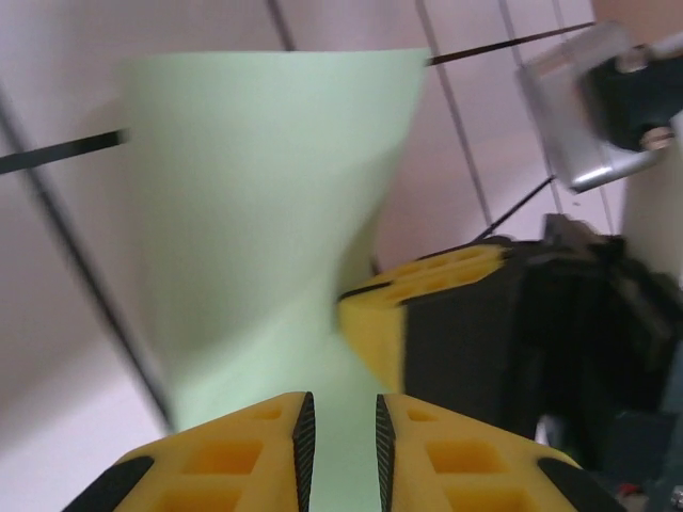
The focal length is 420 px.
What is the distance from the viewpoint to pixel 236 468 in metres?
0.07

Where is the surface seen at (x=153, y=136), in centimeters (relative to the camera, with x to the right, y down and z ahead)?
(-5.6, -3.7, 12.5)

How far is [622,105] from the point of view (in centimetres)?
10.2

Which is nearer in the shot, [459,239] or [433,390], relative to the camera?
[433,390]

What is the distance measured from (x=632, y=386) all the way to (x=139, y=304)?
13.3cm

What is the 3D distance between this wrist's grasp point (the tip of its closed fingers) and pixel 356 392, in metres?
0.08

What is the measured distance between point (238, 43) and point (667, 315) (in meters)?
0.15

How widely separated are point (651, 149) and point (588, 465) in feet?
0.27

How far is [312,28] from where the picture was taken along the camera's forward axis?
0.17m

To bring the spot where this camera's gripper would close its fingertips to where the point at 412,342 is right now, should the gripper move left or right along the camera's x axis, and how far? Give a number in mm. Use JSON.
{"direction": "right", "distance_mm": 22}

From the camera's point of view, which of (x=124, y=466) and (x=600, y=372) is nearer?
(x=124, y=466)

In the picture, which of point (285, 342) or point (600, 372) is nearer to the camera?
point (600, 372)

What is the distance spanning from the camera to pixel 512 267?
0.418 ft

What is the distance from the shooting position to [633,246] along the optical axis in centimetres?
12.8

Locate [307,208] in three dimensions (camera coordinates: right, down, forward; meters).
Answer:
(-0.012, -0.019, 0.160)

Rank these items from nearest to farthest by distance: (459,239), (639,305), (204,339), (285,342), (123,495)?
(123,495) < (639,305) < (204,339) < (285,342) < (459,239)

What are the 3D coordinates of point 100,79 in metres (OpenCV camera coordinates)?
(-0.068, -0.051, 0.120)

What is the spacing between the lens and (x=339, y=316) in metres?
0.17

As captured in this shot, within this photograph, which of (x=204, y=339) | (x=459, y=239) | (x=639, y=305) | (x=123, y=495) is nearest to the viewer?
(x=123, y=495)

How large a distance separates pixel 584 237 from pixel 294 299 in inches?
4.16

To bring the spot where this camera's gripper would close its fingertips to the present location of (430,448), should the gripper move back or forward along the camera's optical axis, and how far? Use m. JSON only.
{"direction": "back", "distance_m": 0.026}

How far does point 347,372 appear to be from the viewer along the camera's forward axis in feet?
0.56

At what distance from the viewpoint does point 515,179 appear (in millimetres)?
277

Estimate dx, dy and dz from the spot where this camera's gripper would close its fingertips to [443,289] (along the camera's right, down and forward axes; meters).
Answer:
(0.031, -0.024, 0.038)

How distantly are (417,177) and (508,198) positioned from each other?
0.09 metres

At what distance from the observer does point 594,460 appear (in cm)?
10.7

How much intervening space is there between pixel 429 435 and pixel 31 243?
0.346 ft
